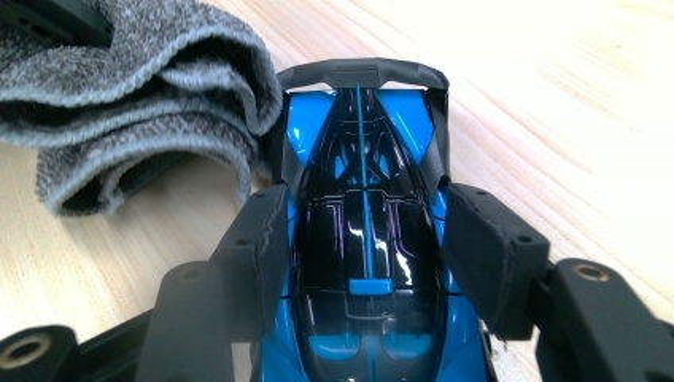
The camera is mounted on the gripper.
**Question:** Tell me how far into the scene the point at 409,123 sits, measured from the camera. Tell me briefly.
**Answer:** 123 millimeters or so.

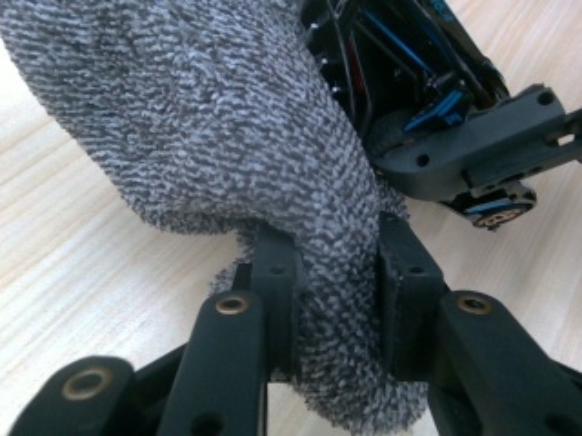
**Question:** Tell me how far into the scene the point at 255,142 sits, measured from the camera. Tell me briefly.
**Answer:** 84 millimeters or so.

